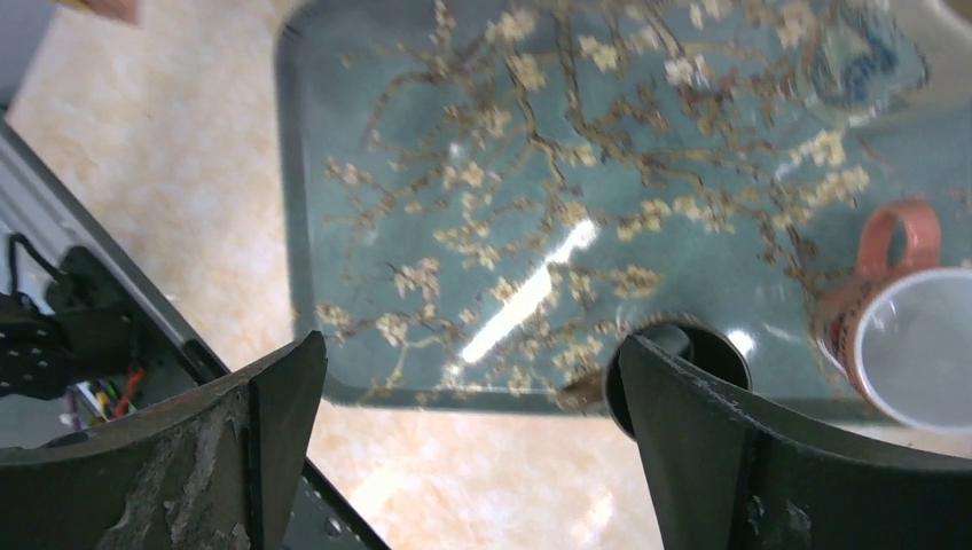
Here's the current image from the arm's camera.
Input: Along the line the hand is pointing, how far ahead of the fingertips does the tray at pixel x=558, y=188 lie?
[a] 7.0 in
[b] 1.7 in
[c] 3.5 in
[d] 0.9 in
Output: [a] 7.0 in
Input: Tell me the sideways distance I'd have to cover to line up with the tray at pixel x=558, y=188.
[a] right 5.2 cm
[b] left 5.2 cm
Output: [a] right 5.2 cm
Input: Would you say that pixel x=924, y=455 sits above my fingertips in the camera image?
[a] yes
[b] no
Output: [b] no
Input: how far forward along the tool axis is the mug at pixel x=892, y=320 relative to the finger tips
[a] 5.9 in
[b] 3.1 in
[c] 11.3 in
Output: [b] 3.1 in
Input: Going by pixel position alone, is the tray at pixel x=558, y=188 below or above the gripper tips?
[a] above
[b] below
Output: [a] above
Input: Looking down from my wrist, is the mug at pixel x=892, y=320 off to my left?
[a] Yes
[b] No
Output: [b] No
